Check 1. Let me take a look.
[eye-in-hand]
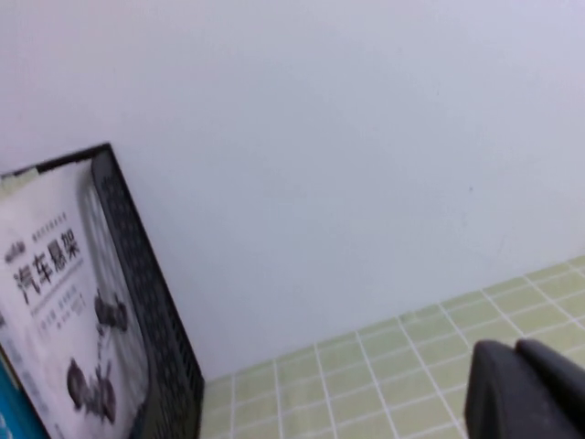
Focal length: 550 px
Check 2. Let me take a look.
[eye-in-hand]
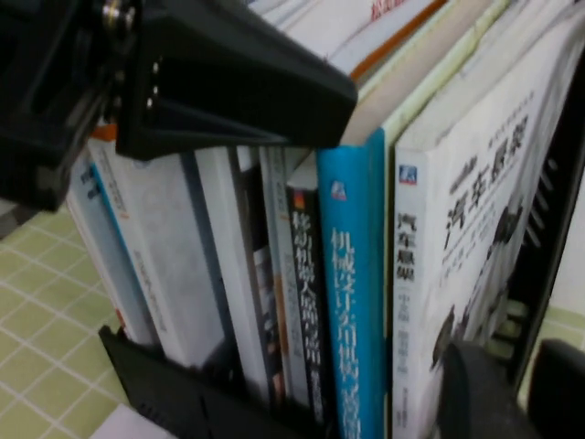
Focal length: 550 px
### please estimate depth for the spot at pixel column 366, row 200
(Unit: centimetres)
20.3

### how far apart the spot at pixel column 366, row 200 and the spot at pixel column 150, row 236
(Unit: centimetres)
13.9

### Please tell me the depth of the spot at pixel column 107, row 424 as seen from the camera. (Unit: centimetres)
41.0

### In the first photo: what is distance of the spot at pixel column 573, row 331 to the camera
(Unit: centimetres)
49.1

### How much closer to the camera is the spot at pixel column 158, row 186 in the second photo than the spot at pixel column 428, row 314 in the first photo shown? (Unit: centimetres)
30.2

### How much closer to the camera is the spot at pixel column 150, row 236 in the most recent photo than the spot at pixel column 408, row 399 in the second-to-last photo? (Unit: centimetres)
18.4

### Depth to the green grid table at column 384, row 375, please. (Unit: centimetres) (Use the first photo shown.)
52.1

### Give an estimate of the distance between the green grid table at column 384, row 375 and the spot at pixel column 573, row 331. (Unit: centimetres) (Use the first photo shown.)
17.0

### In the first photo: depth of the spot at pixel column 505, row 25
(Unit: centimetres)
51.4

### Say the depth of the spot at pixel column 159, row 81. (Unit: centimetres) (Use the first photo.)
51.0

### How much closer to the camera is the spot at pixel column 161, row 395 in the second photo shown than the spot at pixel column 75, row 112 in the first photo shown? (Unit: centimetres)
13.3

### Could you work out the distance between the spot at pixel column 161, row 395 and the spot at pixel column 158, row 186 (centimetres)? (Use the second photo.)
16.8

